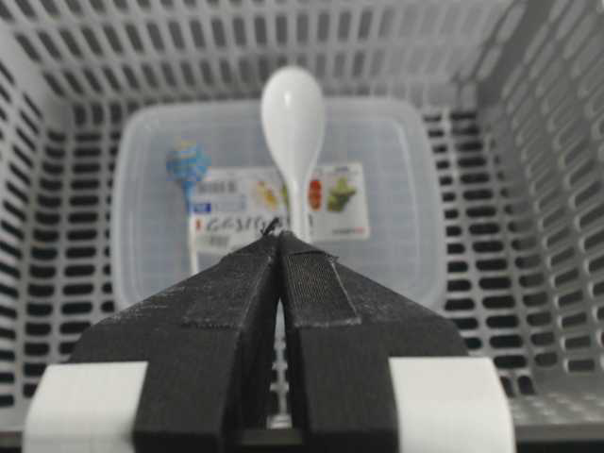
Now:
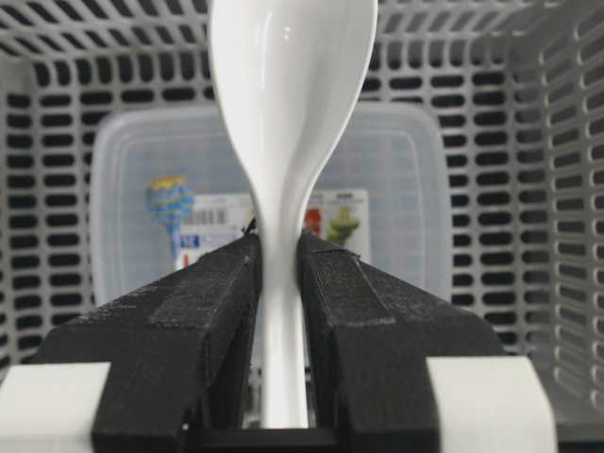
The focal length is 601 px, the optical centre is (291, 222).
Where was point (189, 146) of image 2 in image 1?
[205, 131]
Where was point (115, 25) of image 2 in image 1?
[147, 60]
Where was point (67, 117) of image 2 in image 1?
[95, 153]
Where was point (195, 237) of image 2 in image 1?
[208, 204]
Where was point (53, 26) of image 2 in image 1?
[95, 60]
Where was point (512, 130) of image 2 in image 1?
[490, 155]
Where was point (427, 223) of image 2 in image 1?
[417, 190]
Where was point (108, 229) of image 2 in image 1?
[128, 195]
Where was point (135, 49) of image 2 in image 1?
[160, 93]
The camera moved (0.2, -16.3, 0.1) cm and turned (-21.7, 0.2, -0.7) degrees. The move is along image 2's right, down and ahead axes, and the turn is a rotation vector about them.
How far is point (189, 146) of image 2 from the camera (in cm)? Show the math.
Same point in image 1: (205, 131)
Lens distortion: small
Without the rotation = (205, 131) rotated by (21.7, -0.2, 0.7) degrees = (193, -131)
Parallax in y = -131 − 146 = -277 px
Pixels from centre = -131 − 222 = -353 px
Depth = (focal length × move down − pixels from centre × move ahead) / parallax = (601 × (-16.3) − (-353) × 0.1) / (-277) = (-9796.3 − (-35.3)) / (-277) = -9761 / (-277) = 35.2 cm
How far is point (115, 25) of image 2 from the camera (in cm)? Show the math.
Same point in image 1: (147, 60)
Lens distortion: small
Without the rotation = (147, 60) rotated by (21.7, -0.2, 0.7) degrees = (119, -230)
Parallax in y = -230 − 25 = -255 px
Pixels from centre = -230 − 222 = -452 px
Depth = (focal length × move down − pixels from centre × move ahead) / parallax = (601 × (-16.3) − (-452) × 0.1) / (-255) = (-9796.3 − (-45.2)) / (-255) = -9751.1 / (-255) = 38.2 cm
